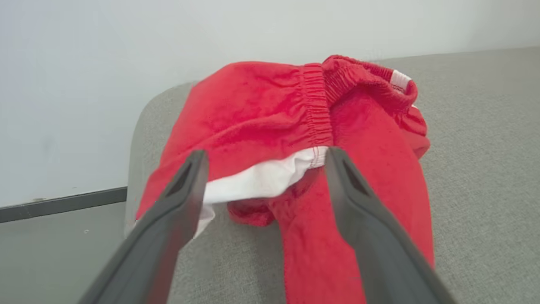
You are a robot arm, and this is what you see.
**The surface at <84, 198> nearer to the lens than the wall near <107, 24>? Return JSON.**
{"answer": false}

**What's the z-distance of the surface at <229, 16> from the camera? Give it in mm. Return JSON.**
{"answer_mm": 461}

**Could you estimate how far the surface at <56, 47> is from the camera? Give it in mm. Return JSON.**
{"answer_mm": 420}

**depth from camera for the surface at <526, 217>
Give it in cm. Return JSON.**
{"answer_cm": 26}

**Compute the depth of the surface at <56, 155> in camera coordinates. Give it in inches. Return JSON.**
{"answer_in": 22}

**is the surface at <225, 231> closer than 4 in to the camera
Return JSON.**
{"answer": false}

